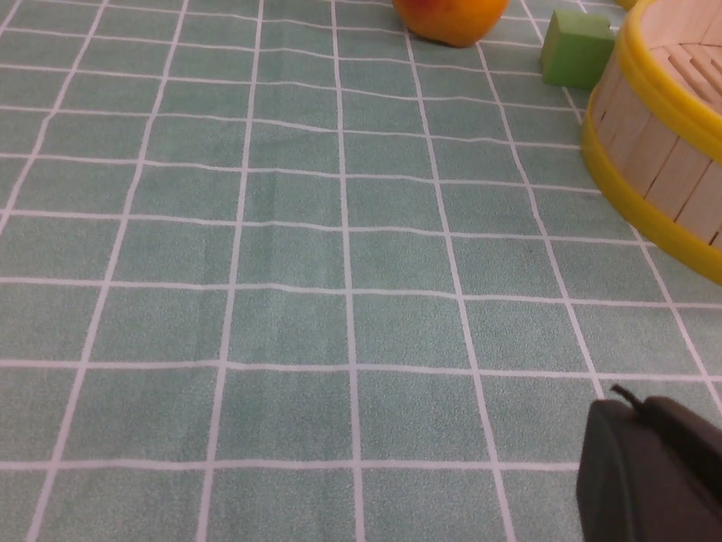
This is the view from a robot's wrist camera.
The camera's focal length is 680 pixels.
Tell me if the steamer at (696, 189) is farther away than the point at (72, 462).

yes

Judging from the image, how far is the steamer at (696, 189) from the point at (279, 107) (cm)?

Roughly 21.8 centimetres.

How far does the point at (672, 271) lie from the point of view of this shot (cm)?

About 32.6 centimetres.

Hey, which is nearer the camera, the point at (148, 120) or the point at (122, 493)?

The nearer one is the point at (122, 493).

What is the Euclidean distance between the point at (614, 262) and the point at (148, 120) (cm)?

The distance is about 24.6 centimetres.

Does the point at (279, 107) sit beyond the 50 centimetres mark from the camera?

no

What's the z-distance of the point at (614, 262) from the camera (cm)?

The point at (614, 262) sits about 32.7 centimetres away.

